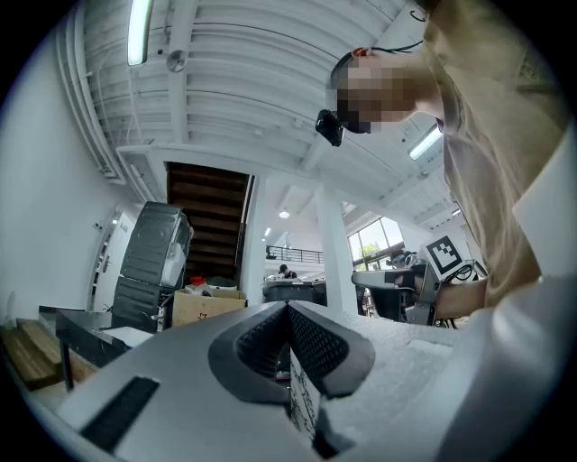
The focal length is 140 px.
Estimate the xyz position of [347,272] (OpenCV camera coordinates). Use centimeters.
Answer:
(63.5, 44.7, 135.9)

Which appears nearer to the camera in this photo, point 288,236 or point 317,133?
point 317,133

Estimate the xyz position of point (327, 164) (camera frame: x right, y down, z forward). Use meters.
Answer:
(0.602, -1.018, 1.914)

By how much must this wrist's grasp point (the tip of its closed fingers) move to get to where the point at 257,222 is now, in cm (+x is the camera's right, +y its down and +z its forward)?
(-35.0, -15.2, 137.4)

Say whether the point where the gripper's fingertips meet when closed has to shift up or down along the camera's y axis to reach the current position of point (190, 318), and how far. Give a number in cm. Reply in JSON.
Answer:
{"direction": "down", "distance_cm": 54.8}

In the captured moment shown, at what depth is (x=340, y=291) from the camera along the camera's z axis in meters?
1.247

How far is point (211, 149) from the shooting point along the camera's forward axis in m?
1.385

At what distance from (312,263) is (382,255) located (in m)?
3.441

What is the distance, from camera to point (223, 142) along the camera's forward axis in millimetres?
1503

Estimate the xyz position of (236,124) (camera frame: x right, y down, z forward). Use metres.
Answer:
(-0.621, -1.283, 1.339)

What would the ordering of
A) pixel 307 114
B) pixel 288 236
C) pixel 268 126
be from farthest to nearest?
pixel 288 236
pixel 268 126
pixel 307 114

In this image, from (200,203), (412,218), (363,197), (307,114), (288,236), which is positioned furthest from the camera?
(288,236)

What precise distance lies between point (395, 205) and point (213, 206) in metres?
3.684

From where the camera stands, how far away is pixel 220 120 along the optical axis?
125.8cm

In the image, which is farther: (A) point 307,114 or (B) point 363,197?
(B) point 363,197

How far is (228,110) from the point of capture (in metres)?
1.173

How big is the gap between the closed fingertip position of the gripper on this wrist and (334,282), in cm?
142.5

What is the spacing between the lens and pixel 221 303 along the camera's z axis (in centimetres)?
82.8

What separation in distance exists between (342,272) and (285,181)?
4.581 ft

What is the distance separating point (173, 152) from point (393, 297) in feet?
7.392

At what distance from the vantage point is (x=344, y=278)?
1.319m

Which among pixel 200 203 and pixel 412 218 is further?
pixel 412 218

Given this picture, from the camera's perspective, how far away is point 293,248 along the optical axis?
5903 millimetres

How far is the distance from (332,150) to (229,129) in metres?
1.378

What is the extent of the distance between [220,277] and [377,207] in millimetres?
2974

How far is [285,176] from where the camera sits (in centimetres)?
179.4

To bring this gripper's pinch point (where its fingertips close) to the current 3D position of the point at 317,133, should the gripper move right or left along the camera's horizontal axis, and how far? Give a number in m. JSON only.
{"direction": "right", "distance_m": 0.362}
